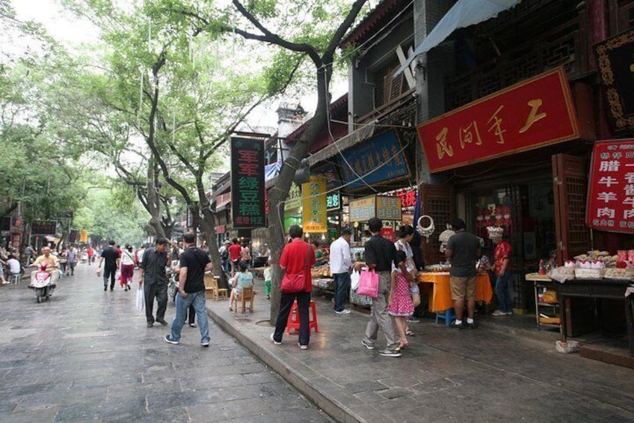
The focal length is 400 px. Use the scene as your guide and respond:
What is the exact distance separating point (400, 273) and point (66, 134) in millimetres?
20284

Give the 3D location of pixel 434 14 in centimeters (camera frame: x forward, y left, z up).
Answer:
(895, -263, 442)

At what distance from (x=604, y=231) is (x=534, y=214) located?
2329 mm

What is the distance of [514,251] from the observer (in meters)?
8.22

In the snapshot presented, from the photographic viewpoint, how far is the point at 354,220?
34.1 feet

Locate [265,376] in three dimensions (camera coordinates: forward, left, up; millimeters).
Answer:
(5289, 690, -2184)

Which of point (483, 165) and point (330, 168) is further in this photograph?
point (330, 168)

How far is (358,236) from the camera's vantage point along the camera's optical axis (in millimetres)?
13922

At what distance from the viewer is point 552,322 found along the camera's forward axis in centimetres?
647

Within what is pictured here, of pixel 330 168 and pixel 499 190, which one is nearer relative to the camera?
pixel 499 190

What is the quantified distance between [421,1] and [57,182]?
20.8 m

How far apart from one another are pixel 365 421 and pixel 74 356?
4.90 metres

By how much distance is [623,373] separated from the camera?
4.56 metres

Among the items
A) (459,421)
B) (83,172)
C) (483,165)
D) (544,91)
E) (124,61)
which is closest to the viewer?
(459,421)

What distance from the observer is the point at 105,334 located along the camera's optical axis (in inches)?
303

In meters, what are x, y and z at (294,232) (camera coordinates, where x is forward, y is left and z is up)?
(6.34, 0.36, -0.33)

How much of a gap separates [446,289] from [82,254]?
54.7 meters

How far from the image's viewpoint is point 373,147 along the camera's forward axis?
10336mm

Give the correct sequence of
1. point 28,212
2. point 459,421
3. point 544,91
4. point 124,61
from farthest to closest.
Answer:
point 28,212 > point 124,61 > point 544,91 > point 459,421

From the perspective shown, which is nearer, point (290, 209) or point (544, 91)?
point (544, 91)

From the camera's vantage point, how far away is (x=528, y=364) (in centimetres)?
502

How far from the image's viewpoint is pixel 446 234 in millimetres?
8312

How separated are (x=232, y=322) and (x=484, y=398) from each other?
5.52m
